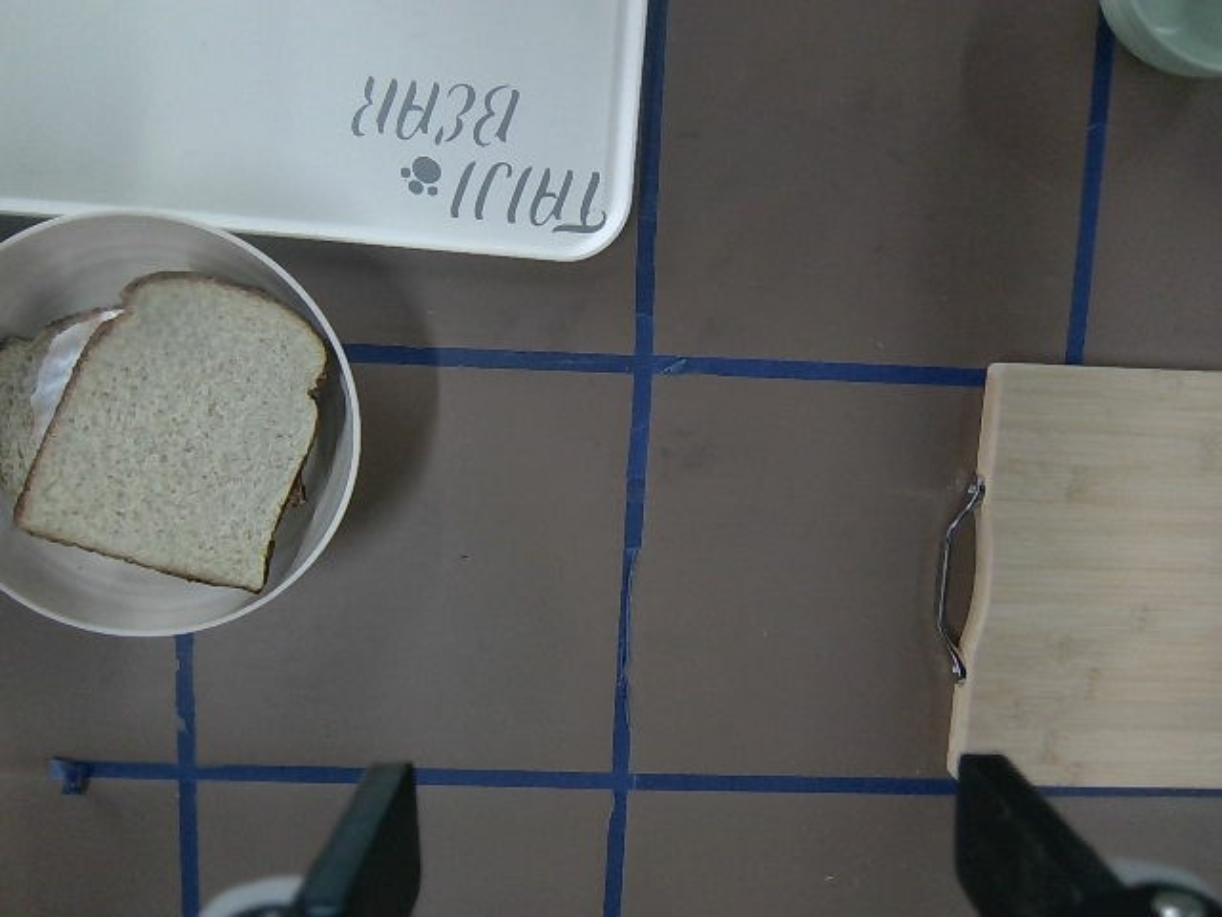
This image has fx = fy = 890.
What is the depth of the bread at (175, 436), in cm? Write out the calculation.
True size ≈ 13.9 cm
Opposite edges: (134, 560), (227, 285)
Size in pixels = √((227 - 134)² + (560 - 285)²) = 290 px
Distance = focal length · true size / size in pixels = 890 · 13.9 / 290 = 42.7 cm
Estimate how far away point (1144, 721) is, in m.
0.498
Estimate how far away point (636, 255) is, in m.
0.468
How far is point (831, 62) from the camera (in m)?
0.459
